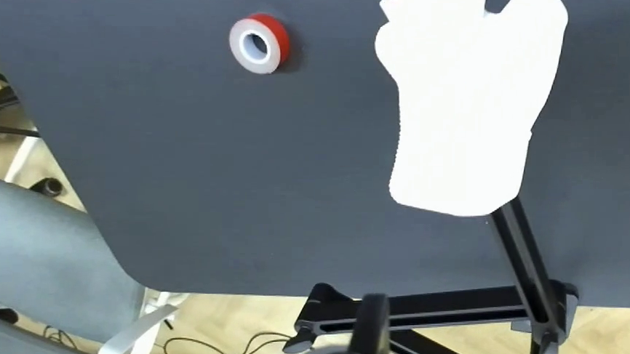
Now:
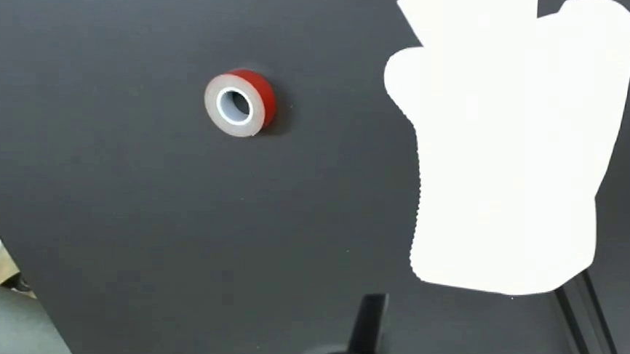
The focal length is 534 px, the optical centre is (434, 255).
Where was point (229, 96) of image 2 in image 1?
[250, 38]
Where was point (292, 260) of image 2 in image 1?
[301, 182]
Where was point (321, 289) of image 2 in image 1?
[325, 208]
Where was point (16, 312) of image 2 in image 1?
[50, 215]
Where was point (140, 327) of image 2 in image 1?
[170, 232]
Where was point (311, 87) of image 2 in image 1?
[320, 33]
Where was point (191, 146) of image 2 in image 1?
[216, 78]
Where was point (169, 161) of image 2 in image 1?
[197, 90]
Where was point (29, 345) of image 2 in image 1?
[62, 246]
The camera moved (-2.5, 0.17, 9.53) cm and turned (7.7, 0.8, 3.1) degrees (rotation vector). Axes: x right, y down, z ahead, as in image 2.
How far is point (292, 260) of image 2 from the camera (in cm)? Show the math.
In image 1: (301, 182)
Lens distortion: small
Corrected for the turn = (301, 182) rotated by (-7.7, -0.8, -3.1) degrees = (292, 261)
Disparity in y = 261 - 260 = 1 px, too small to triangulate
Estimated depth ≈ 54.0 cm
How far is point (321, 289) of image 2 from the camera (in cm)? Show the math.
In image 1: (325, 208)
Lens distortion: small
Corrected for the turn = (325, 208) rotated by (-7.7, -0.8, -3.1) degrees = (317, 286)
Disparity in x = 317 - 321 = -4 px, too small to triangulate
Estimated depth ≈ 55.5 cm
